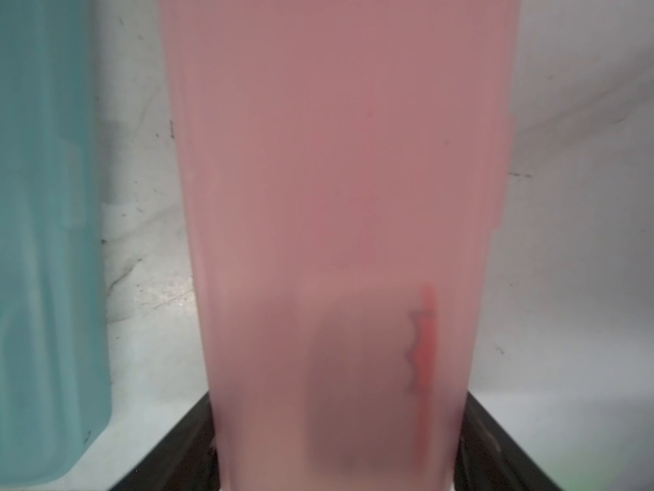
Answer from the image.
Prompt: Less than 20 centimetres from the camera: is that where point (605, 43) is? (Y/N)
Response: Y.

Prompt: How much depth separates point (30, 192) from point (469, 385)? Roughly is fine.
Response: 2 centimetres.

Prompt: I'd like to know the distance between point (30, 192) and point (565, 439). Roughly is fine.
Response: 24 centimetres.

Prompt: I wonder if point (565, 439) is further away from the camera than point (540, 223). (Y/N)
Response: Y.

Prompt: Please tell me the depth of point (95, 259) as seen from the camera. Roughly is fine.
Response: 11 centimetres.

